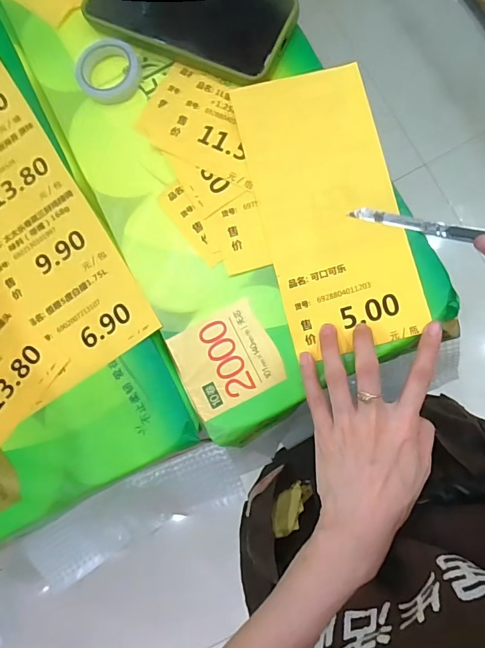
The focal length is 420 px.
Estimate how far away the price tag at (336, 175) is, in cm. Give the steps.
Opposite edges: (308, 74), (377, 345)
Real size ≈ 21.8 cm
Size in pixels = √((377 − 308)² + (345 − 74)²) = 280 px
Distance = focal length × real size ÷ size in pixels = 420 × 21.8 ÷ 280 = 32.7 cm
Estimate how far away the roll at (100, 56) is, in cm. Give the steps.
Opposite edges: (74, 71), (142, 71)
Real size ≈ 5.7 cm
Size in pixels = 142 − 74 = 68 px
Distance = focal length × real size ÷ size in pixels = 420 × 5.7 ÷ 68 = 35.2 cm
